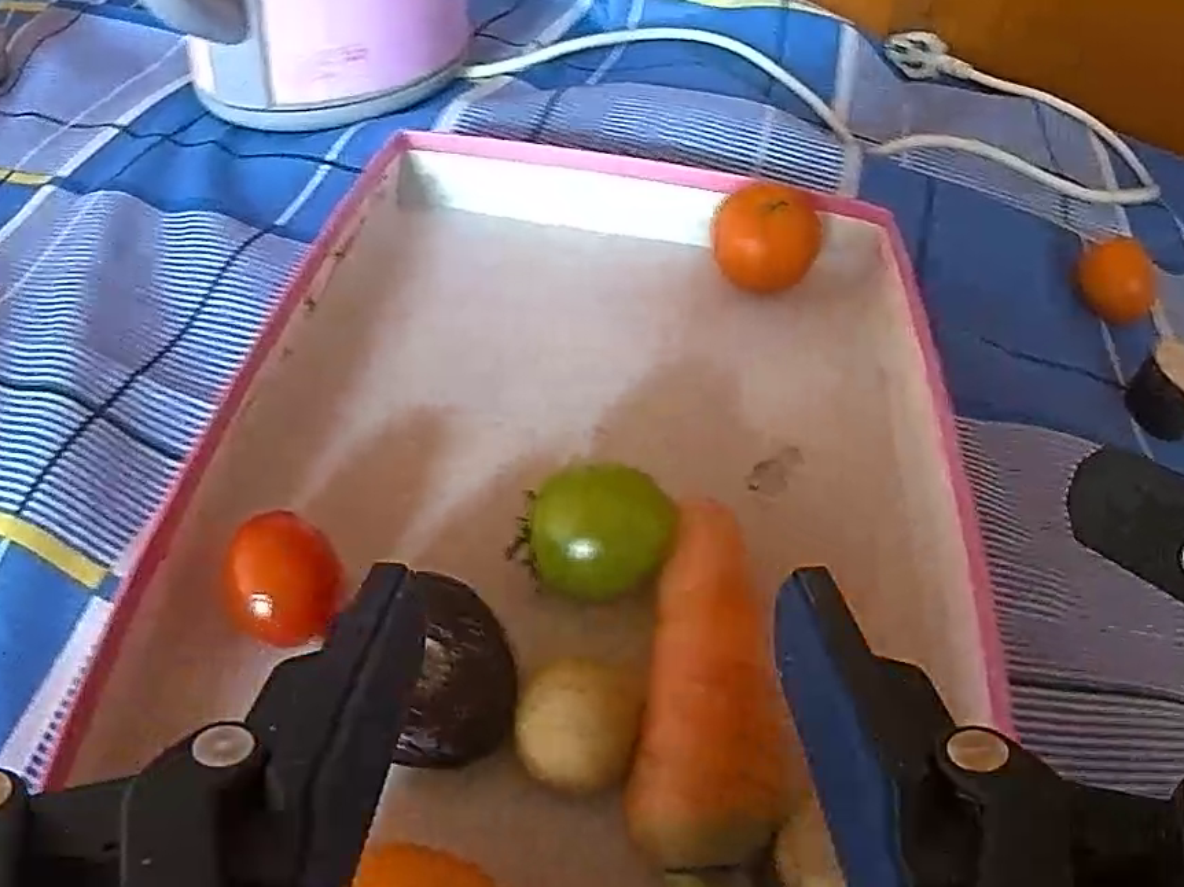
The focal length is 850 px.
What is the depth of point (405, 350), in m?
0.252
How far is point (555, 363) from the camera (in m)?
0.256
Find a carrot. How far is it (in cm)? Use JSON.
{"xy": [713, 770], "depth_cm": 14.2}
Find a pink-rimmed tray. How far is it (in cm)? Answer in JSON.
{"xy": [500, 312], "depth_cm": 27.0}
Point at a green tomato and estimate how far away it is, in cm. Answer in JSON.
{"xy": [599, 522], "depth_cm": 18.4}
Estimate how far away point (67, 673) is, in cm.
16.0
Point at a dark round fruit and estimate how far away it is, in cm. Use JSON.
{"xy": [462, 702], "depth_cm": 15.4}
